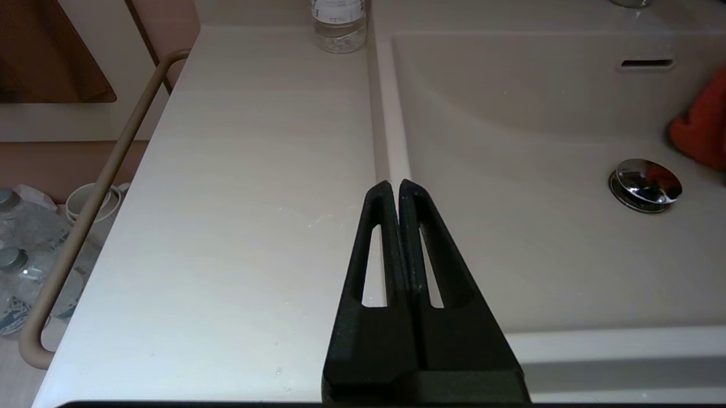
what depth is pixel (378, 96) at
33 cm.
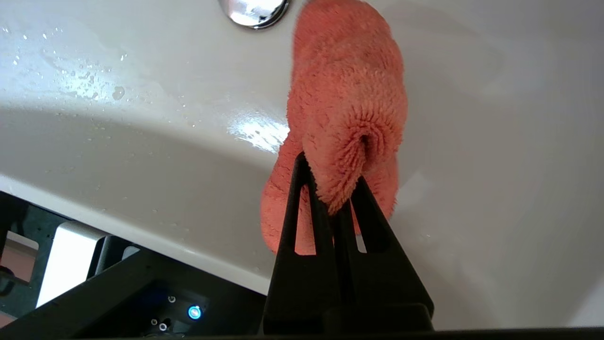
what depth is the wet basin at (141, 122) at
31 cm.
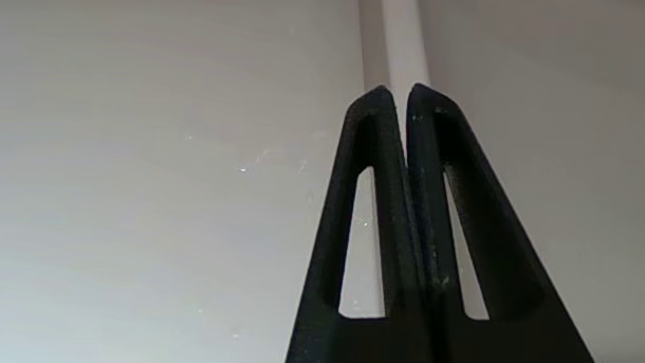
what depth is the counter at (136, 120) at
32 cm.
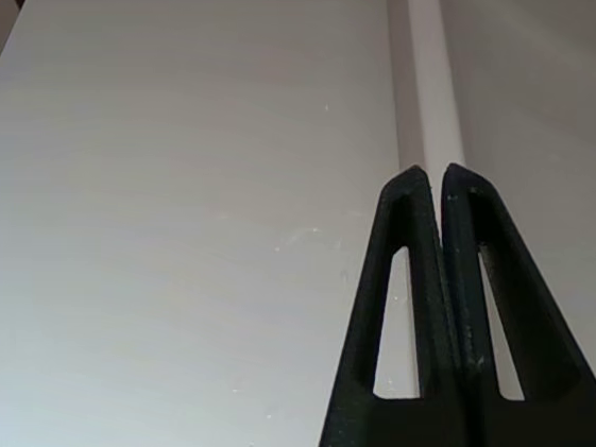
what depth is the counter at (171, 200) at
33 cm.
